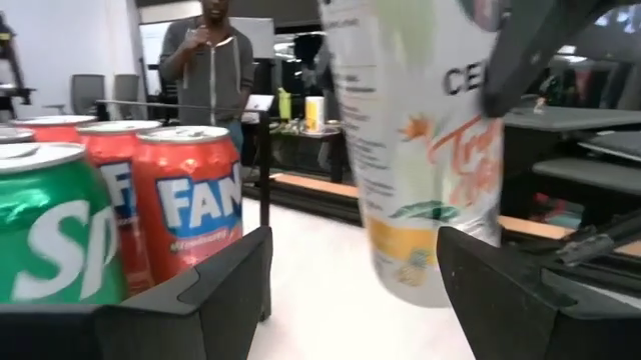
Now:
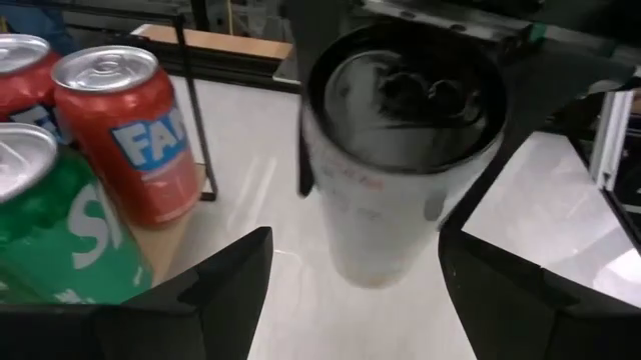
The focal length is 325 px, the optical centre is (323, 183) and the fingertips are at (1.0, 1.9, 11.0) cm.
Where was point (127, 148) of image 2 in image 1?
[166, 203]
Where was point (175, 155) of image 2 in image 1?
[214, 230]
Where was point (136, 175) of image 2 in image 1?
[168, 241]
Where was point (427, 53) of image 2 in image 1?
out of view
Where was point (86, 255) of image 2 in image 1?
[37, 284]
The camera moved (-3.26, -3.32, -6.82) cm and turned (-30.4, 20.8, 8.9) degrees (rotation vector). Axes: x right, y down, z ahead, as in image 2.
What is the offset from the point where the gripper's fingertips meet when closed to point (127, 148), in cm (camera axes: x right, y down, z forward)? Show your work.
Match in image 1: (166, 203)
Lens distortion: small
With the camera's turn undone = (166, 203) rotated by (30.4, -20.8, -8.9) degrees = (-64, 42)
Parallax in x = -64 - 127 = -191 px
Pixels from centre = -64 - 323 = -387 px
Depth = (focal length * move right - pixels from centre * move ahead) / parallax = (325 * (-3.26) - (-387) * (-6.82)) / (-191) = (-1059.5 - 2639.34) / (-191) = -3698.84 / (-191) = 19.4 cm
Right of the camera = (x - centre x) * depth / focal length = (127 - 323) * 19.4 / 325 = -11.7 cm
Down from the camera = (y - centre y) * depth / focal length = (148 - 183) * 19.4 / 325 = -2.1 cm
From the fingertips = (right, down, depth) - fingertips = (-11.7, -2.1, 19.4) - (1.0, 1.9, 11.0) = (-12.7, -4.0, 8.4) cm
If I closed now, would that point be between the fingertips? no
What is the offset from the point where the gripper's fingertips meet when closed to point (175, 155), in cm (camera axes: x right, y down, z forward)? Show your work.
Match in image 1: (214, 230)
Lens distortion: small
With the camera's turn undone = (214, 230) rotated by (30.4, -20.8, -8.9) degrees = (38, 73)
Parallax in x = 38 - 175 = -137 px
Pixels from centre = 38 - 323 = -285 px
Depth = (focal length * move right - pixels from centre * move ahead) / parallax = (325 * (-3.26) - (-285) * (-6.82)) / (-137) = (-1059.5 - 1943.7) / (-137) = -3003.2 / (-137) = 21.9 cm
Right of the camera = (x - centre x) * depth / focal length = (175 - 323) * 21.9 / 325 = -10.0 cm
Down from the camera = (y - centre y) * depth / focal length = (155 - 183) * 21.9 / 325 = -1.9 cm
From the fingertips = (right, down, depth) - fingertips = (-10.0, -1.9, 21.9) - (1.0, 1.9, 11.0) = (-11.0, -3.8, 10.9) cm
If I closed now, would that point be between the fingertips? no
